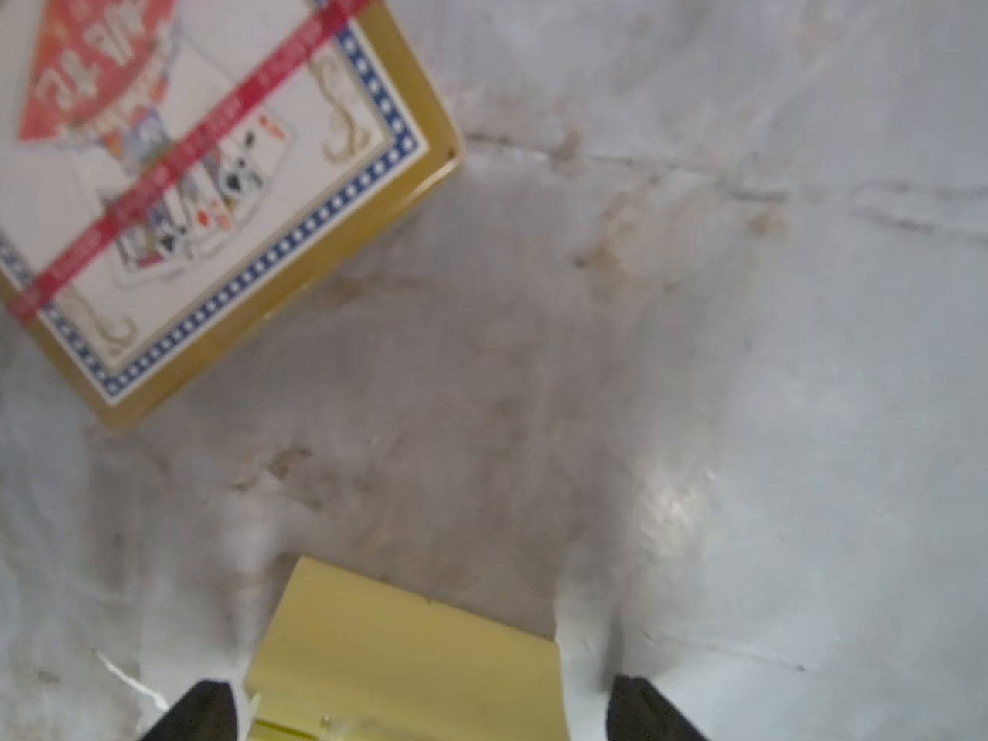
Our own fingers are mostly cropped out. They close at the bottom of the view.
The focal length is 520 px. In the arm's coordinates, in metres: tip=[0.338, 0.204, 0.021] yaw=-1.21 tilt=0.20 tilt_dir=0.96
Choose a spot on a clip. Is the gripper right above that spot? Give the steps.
Clip: pixel (408, 655)
Spot straight below the gripper: (431, 674)
Offset right in the picture ≈ -0.003 m
Offset up in the picture ≈ 0.016 m
Picture right, in the arm's axes = (cos(yaw), sin(yaw)) = (cos(-1.21), sin(-1.21)) = (0.353, -0.936)
Picture up, in the arm's axes = (-sin(yaw), cos(yaw)) = (0.936, 0.353)
Move = offset right × picture right + offset up × picture up = -0.003 × (0.353, -0.936) + 0.016 × (0.936, 0.353) = (0.014, 0.008) m
New position = tip + move = (0.338, 0.204) + (0.014, 0.008) = (0.352, 0.212) m
Distance to move = √(0.014² + 0.008²) = 0.016 m
Lined up (within 0.02 m)? 0.016 < 0.02, so yes
